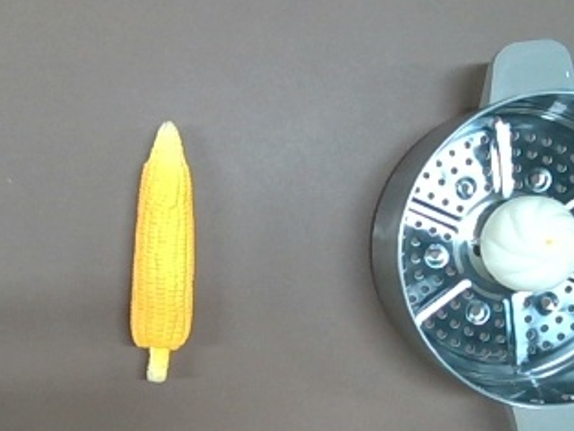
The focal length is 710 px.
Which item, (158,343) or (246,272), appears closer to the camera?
(158,343)

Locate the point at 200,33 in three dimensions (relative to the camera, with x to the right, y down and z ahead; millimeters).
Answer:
(-71, -147, 585)

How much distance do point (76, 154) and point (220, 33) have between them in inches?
6.05

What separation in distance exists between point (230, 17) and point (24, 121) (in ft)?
0.615

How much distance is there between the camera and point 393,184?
1.930ft

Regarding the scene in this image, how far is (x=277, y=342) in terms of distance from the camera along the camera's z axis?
0.597 m

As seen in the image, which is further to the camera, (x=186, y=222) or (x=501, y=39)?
(x=501, y=39)

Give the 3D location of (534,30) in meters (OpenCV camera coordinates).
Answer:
(0.200, -0.150, 0.624)

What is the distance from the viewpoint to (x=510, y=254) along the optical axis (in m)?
0.587

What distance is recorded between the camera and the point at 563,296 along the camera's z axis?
0.614 m

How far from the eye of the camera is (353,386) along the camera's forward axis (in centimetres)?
60.7

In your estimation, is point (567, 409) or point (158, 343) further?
point (567, 409)

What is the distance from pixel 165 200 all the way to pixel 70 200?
0.093 metres

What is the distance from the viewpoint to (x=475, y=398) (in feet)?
2.041

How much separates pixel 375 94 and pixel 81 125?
0.794ft

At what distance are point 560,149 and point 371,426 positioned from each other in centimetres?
27.5

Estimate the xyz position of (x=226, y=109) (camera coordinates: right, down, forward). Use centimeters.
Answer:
(-5.1, -8.7, 59.1)

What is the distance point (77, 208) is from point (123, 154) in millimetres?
58

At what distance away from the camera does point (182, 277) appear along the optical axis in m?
0.542

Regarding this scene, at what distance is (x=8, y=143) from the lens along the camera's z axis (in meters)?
0.564

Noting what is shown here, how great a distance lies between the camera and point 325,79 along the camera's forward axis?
60.0 cm
